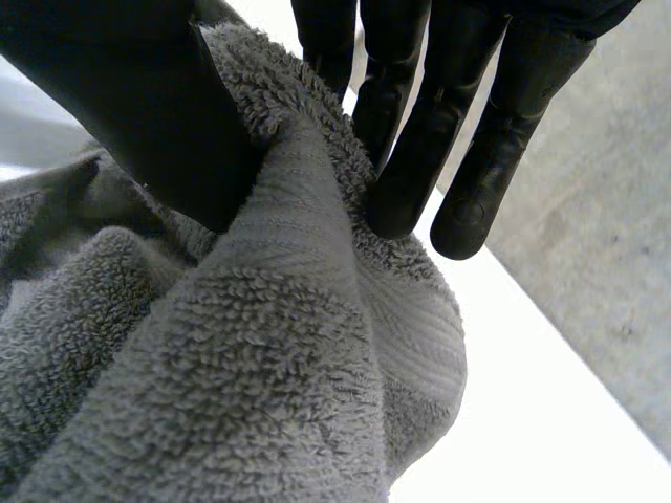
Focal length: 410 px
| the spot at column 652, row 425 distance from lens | 22.3 inches. |
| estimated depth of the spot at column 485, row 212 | 4.6 inches. |
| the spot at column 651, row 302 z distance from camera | 22.4 inches. |
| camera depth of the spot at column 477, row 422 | 13.7 inches. |
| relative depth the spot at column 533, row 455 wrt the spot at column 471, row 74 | 9.6 inches. |
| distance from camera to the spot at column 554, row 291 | 25.8 inches. |
